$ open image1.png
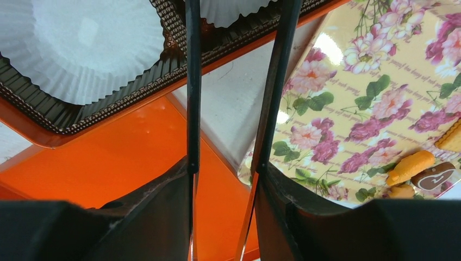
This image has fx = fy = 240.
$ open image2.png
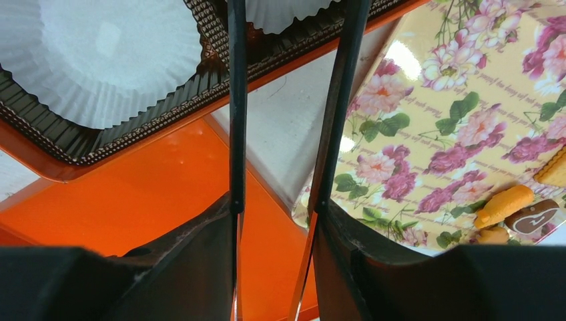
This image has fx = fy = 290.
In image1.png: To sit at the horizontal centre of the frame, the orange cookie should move left.
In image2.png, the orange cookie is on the right.
